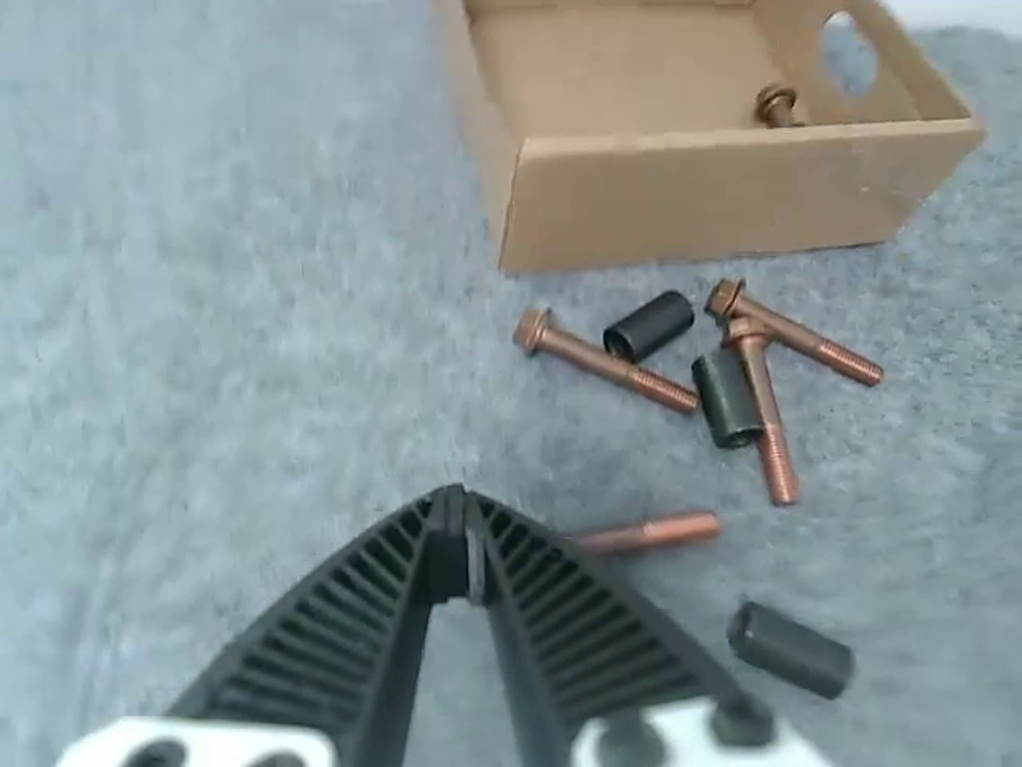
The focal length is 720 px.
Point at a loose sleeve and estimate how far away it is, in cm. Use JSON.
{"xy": [792, 647], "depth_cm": 22.4}
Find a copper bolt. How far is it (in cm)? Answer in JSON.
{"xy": [647, 532], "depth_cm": 24.2}
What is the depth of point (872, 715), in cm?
23.3
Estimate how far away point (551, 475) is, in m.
0.26
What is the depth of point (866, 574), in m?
0.26
